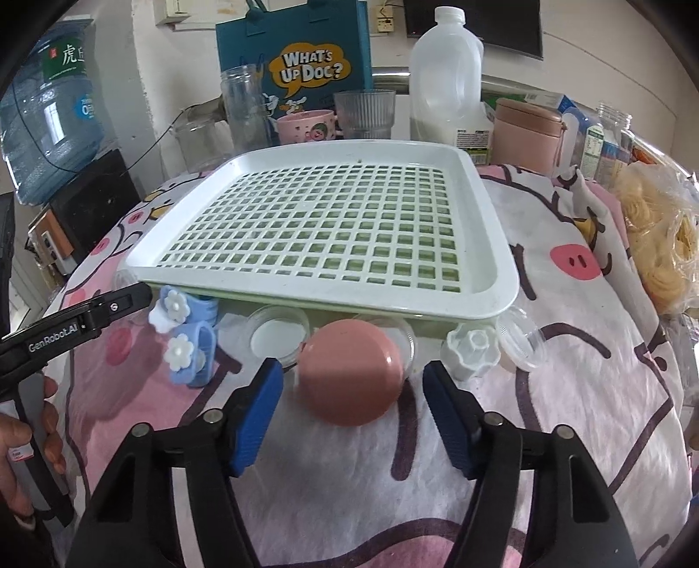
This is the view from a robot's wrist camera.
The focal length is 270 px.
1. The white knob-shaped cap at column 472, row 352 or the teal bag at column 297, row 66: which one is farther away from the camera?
teal bag
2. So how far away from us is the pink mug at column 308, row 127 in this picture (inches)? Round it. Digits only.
12
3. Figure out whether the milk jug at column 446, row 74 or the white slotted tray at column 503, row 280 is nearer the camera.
white slotted tray
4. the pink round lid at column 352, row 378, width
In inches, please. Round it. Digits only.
2
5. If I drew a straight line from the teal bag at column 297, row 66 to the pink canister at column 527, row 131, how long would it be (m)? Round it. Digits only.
0.37
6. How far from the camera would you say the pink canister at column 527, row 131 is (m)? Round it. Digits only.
0.23
